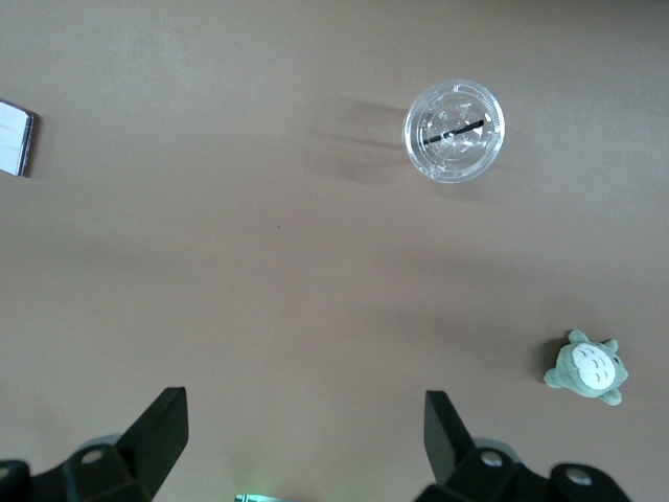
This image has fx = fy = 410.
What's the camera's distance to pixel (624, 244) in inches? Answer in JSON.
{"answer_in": 22.5}

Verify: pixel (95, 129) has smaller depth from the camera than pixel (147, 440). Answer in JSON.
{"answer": false}

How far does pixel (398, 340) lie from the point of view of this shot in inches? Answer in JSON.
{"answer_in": 23.8}

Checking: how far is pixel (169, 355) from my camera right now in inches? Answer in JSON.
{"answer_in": 24.0}

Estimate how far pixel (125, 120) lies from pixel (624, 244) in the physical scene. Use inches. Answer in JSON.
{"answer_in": 27.8}

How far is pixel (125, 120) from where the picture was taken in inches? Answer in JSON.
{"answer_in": 20.8}

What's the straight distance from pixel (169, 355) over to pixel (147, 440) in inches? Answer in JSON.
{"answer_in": 21.3}

